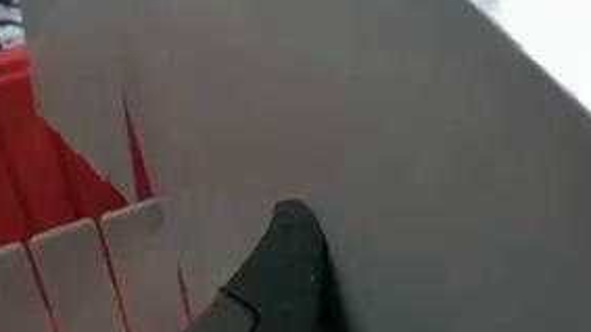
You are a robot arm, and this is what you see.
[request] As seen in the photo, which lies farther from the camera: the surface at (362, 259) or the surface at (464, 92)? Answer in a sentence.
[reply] It's the surface at (362, 259).
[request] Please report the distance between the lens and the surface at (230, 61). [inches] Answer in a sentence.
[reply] It's 4.9 inches away.
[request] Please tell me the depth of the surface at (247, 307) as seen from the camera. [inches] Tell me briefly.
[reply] Somewhere near 2.8 inches.
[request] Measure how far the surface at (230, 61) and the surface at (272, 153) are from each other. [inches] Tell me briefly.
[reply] Around 0.9 inches.
